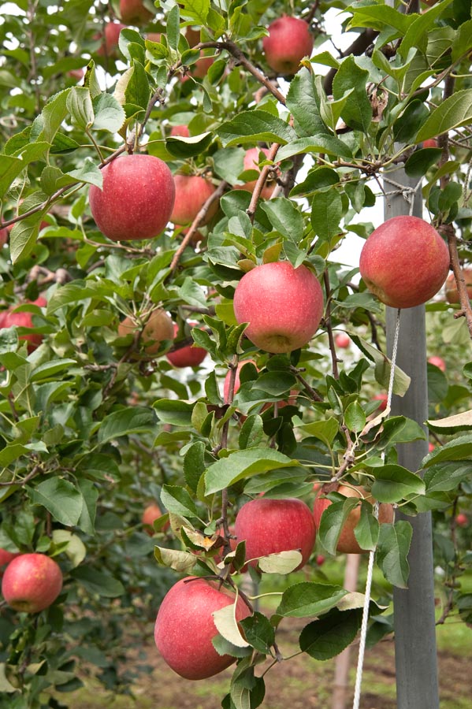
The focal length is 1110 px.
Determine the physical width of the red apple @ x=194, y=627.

3.6 inches

